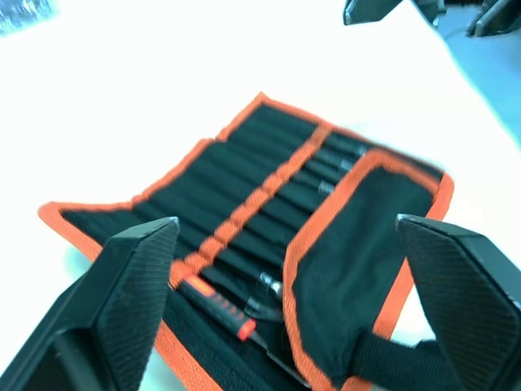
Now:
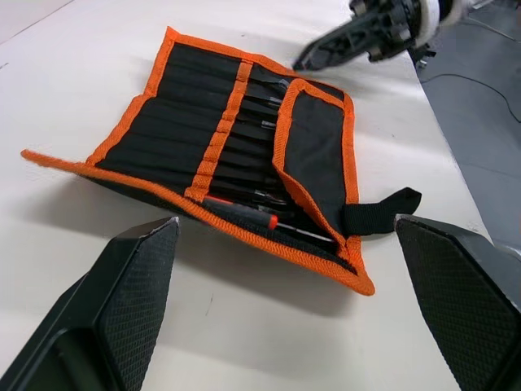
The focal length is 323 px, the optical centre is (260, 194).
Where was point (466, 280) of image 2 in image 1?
on the gripper
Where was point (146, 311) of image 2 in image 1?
on the gripper
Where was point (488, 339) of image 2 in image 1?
on the gripper
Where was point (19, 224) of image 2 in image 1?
hidden
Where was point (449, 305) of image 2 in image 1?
on the gripper
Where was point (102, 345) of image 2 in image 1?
on the gripper
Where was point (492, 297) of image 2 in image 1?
on the gripper
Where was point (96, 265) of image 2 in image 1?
on the gripper
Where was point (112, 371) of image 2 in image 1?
on the gripper
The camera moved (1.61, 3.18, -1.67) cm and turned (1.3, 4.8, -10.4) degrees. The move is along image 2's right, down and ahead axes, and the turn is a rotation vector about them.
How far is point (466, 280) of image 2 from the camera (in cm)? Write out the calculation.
In image 1: it moves with the camera, so can't triangulate
Estimated depth ≈ 6.7 cm
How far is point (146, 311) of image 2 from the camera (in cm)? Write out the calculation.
In image 1: it moves with the camera, so can't triangulate
Estimated depth ≈ 7.4 cm
